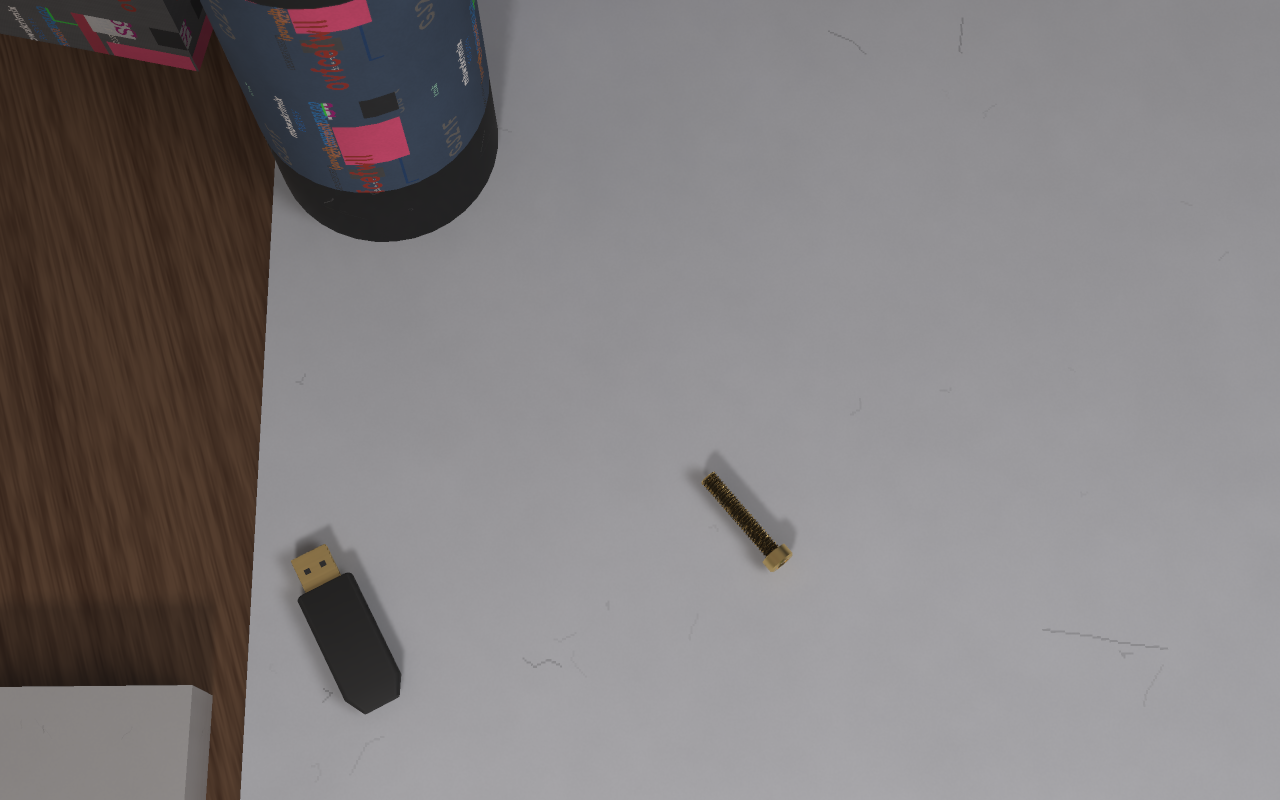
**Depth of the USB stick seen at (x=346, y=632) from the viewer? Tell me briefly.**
Somewhere near 19.9 inches.

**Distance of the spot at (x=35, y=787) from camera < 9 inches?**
No

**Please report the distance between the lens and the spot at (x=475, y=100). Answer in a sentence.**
I'd say 20.0 inches.

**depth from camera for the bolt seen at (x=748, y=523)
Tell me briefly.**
About 20.4 inches from the camera.

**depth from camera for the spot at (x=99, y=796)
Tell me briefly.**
About 18.7 inches from the camera.

